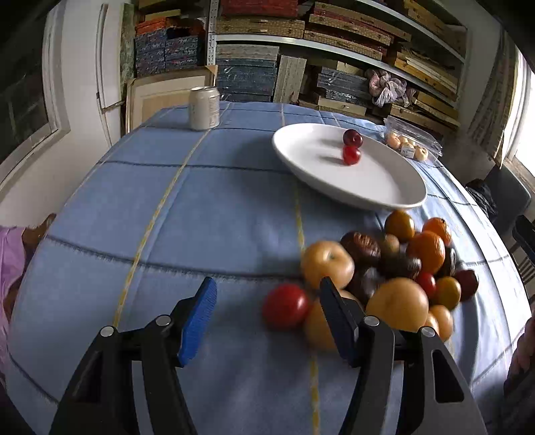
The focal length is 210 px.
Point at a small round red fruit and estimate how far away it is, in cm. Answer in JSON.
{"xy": [285, 310], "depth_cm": 12.7}
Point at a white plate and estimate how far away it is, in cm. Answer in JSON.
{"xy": [383, 180], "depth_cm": 29.9}
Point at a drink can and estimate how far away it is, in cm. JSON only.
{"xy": [203, 98], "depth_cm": 32.0}
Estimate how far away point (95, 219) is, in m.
0.179
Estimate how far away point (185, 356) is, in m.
0.062
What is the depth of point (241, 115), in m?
0.451
